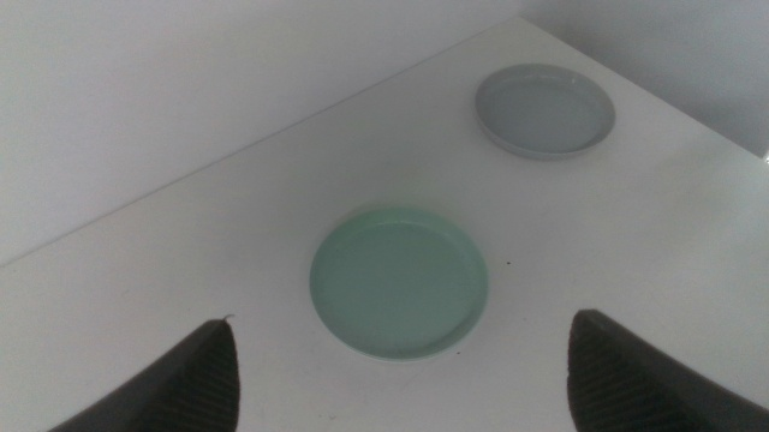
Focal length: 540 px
Input: The green bowl at [399, 282] width (centimetres)? Leave out the unit.
Output: 18.9
Input: I'd like to know which is nearer the camera: the green bowl at [399, 282] or the grey bowl at [543, 107].
Output: green bowl
